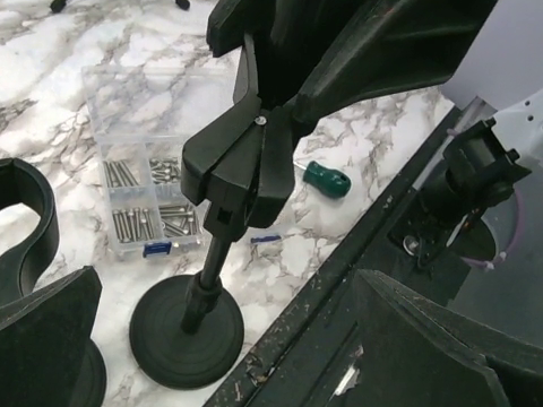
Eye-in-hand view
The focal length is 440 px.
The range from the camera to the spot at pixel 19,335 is 9 cm.
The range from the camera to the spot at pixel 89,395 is 36 cm.
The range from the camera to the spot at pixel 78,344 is 12 cm.
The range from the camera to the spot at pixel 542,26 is 72 cm.
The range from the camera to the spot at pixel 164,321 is 42 cm.
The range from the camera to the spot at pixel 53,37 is 58 cm.
